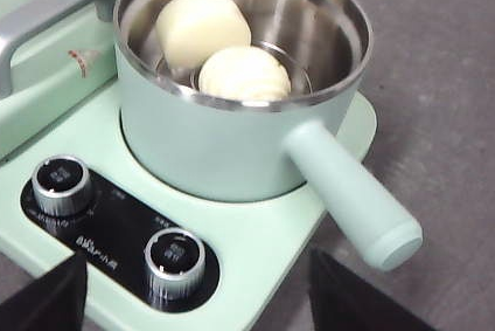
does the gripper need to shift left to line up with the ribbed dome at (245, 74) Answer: No.
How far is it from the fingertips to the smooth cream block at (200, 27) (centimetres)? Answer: Around 24.5 cm to the smooth cream block at (200, 27).
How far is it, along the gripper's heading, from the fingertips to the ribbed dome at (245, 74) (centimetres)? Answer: Something like 20.0 cm.
